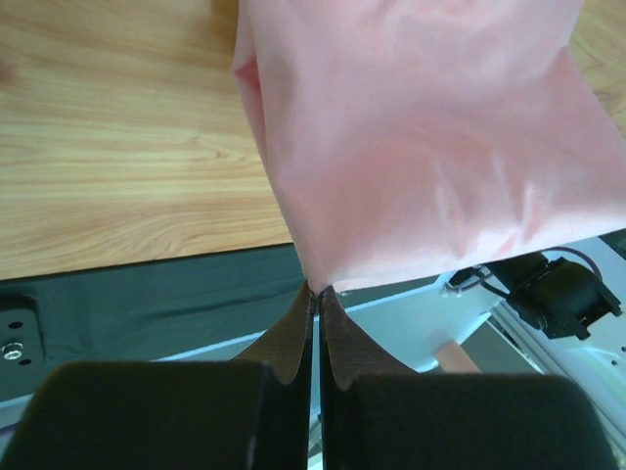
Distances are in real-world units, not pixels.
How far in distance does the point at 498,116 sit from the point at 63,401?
23.8cm

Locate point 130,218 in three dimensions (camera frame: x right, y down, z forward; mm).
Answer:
(-106, -11, 213)

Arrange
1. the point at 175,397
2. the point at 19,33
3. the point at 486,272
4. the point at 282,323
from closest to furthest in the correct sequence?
the point at 175,397 < the point at 282,323 < the point at 19,33 < the point at 486,272

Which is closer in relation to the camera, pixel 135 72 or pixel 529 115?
pixel 135 72

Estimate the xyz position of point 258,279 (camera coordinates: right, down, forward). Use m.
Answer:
(-0.050, 0.034, 0.314)

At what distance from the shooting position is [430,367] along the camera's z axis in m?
0.956

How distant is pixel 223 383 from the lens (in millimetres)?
32

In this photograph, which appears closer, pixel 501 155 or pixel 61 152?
pixel 61 152

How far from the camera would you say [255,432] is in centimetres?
3.0

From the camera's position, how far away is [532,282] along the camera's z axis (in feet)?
1.504

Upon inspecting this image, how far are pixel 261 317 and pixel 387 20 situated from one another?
0.868ft

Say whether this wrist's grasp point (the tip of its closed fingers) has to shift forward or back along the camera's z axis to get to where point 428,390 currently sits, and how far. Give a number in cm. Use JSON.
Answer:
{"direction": "back", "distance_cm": 11.7}

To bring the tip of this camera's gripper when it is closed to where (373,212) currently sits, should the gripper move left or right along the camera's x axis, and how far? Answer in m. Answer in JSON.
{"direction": "right", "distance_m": 0.022}

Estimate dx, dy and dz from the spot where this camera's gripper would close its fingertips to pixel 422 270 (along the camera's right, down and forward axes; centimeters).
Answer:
(4.5, -0.6, 1.5)

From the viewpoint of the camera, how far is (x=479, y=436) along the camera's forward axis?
0.097 feet

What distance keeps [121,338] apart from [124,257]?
0.081 metres

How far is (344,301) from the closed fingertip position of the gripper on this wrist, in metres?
0.278

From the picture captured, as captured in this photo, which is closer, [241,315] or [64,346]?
[64,346]

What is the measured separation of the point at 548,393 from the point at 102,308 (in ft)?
0.894

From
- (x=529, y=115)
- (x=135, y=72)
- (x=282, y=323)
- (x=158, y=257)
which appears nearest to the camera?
(x=282, y=323)

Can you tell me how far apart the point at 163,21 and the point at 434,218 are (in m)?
0.137

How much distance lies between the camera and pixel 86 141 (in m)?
0.171

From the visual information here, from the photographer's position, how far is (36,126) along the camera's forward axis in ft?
0.515

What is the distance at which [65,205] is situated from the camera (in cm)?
18.8

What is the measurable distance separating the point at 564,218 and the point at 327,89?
13.7 cm

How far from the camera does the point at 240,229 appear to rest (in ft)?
0.868

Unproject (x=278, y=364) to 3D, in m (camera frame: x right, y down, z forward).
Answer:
(-0.008, 0.024, 0.073)
